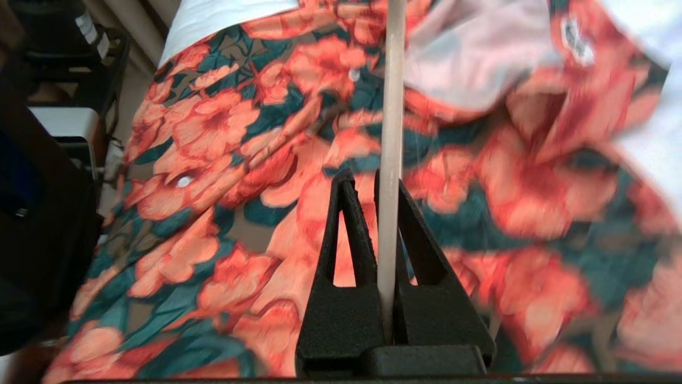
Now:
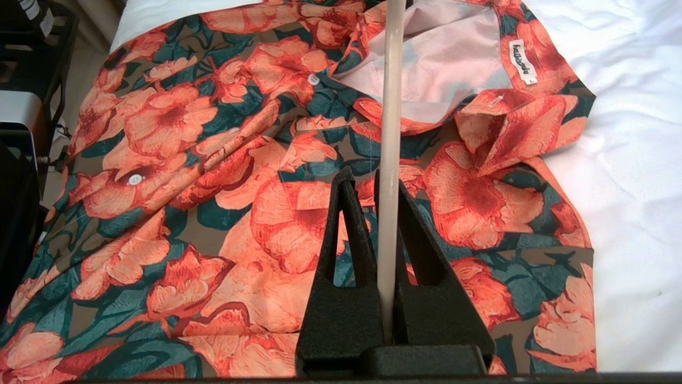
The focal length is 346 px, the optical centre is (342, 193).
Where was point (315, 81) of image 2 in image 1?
[356, 77]
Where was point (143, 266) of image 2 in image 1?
[193, 265]
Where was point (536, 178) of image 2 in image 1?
[604, 162]
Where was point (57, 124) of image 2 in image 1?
[112, 136]
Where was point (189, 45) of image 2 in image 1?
[231, 53]
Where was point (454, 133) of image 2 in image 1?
[506, 119]
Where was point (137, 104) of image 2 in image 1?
[184, 111]
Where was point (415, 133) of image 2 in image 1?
[463, 122]
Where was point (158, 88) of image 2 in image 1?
[203, 96]
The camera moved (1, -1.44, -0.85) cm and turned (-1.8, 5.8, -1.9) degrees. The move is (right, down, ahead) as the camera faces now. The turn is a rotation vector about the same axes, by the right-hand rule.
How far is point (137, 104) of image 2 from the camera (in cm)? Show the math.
Match in image 1: (184, 111)
Lens distortion: small
Without the rotation = (184, 111) rotated by (1.8, -5.8, 1.9) degrees = (141, 89)
Parallax in y = 89 - 104 = -15 px
Pixels from centre = 89 - 193 = -104 px
Depth = (focal length * move down - pixels from centre * move ahead) / parallax = (346 * (-1.44) - (-104) * (-0.85)) / (-15) = (-498.24 - 88.4) / (-15) = -586.64 / (-15) = 39.1 cm
